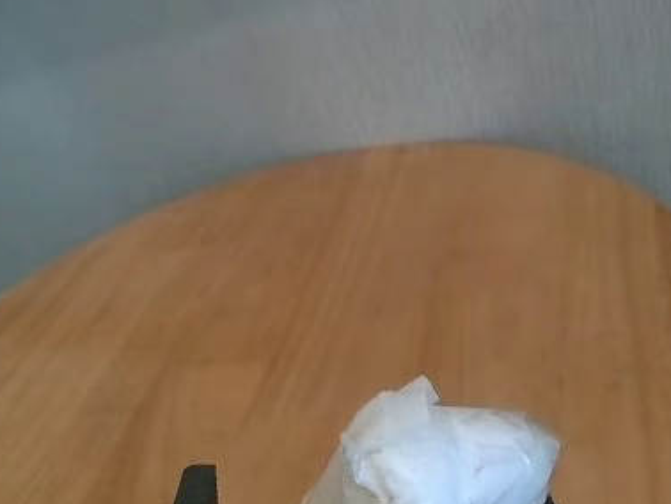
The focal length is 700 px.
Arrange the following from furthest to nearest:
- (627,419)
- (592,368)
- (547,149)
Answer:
1. (547,149)
2. (592,368)
3. (627,419)

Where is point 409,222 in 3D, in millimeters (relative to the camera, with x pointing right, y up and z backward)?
(46, 18, -444)

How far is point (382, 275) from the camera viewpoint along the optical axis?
405 millimetres

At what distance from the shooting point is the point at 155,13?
58.3 centimetres

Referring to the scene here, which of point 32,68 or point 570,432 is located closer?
point 570,432

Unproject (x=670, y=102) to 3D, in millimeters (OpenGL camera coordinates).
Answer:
(201, 90, -432)

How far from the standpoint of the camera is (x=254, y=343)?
1.296 feet

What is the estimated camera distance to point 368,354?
1.154 feet

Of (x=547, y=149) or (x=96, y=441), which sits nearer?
(x=96, y=441)

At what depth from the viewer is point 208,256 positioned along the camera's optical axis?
0.509m

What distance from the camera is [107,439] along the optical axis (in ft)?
1.213

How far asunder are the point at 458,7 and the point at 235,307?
0.238 m

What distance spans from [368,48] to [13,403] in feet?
1.120

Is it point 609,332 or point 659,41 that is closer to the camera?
point 609,332

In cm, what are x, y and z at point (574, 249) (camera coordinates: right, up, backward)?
(12.2, 0.1, -36.1)

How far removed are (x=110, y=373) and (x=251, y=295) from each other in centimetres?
9.9

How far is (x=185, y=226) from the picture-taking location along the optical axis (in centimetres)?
56.9

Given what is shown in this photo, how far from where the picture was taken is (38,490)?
354mm

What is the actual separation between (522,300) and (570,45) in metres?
0.186

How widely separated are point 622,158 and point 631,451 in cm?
26.6

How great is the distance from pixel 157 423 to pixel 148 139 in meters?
0.391

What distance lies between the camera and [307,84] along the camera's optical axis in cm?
55.5

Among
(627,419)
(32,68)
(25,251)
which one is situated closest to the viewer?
(627,419)
